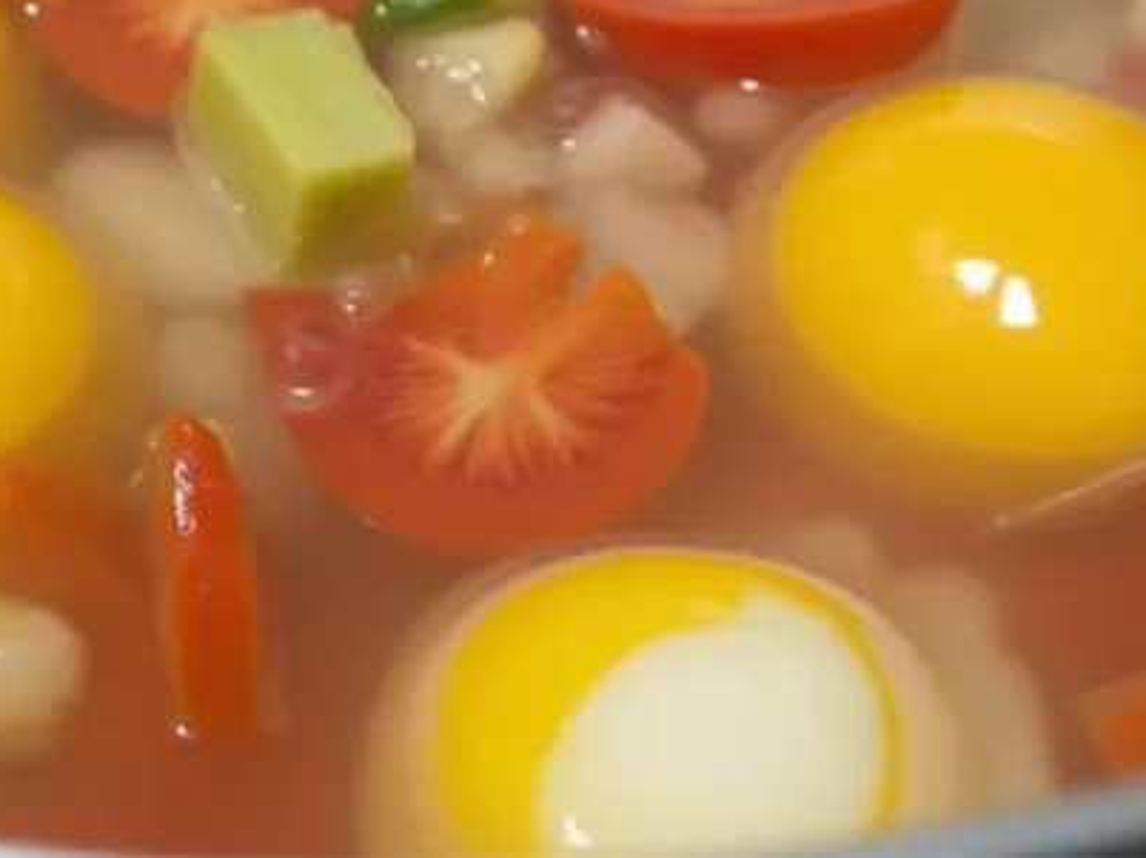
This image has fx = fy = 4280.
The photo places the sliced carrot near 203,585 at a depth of 32.3 cm.
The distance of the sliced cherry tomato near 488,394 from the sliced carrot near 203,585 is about 3.0 cm.
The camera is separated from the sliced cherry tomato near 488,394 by 33.8 cm.
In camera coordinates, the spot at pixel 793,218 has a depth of 35.2 cm.
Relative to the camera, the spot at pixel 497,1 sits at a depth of 37.4 cm.
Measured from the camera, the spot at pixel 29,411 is 33.4 cm away.
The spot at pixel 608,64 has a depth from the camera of 37.5 cm.
